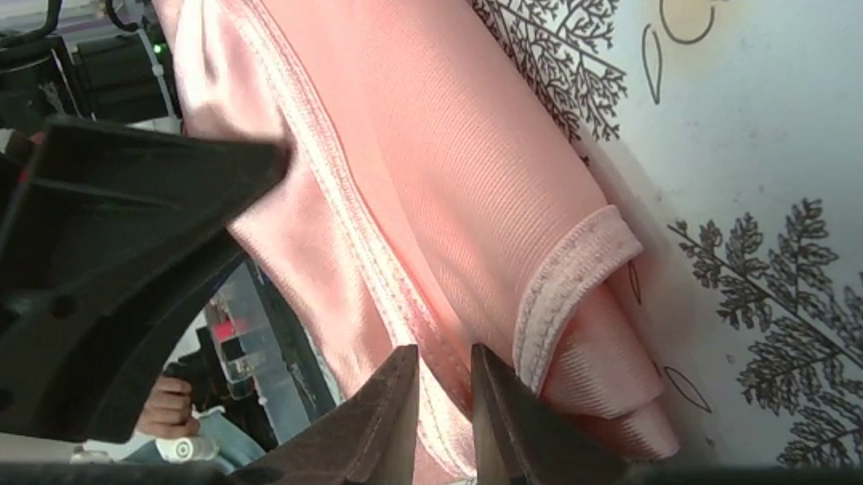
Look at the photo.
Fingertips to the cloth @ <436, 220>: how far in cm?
4
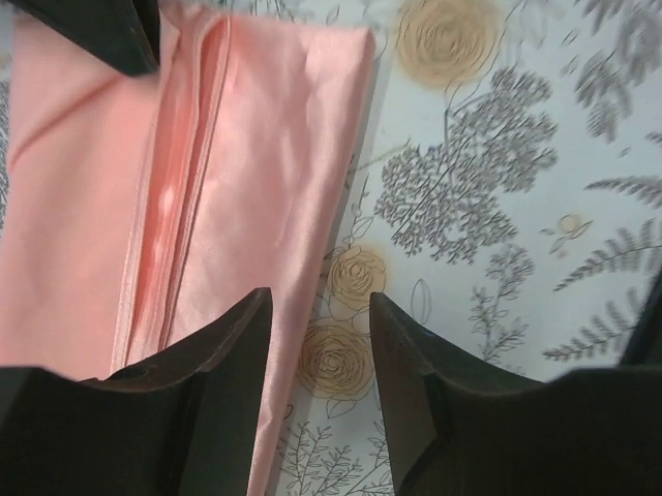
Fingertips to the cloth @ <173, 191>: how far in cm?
9
